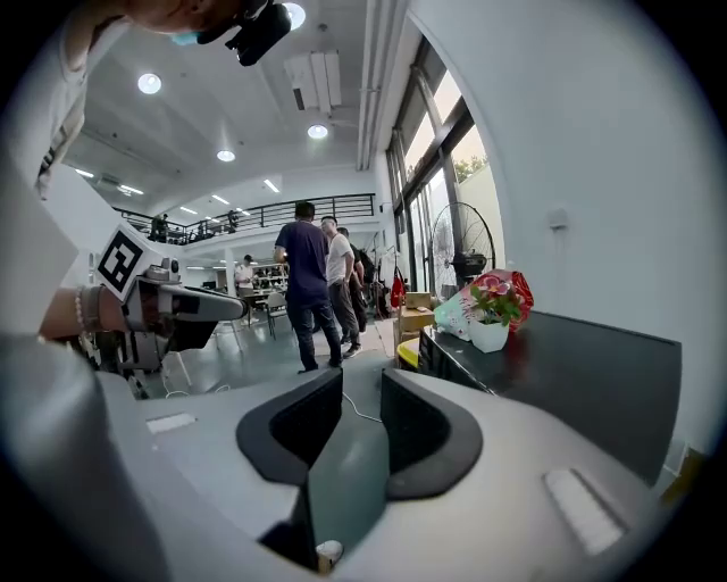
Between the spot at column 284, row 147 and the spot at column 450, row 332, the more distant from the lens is the spot at column 284, row 147.
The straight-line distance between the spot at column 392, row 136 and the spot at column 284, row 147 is 293 cm.
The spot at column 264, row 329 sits 320 cm from the camera.
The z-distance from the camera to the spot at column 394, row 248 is 341 cm.
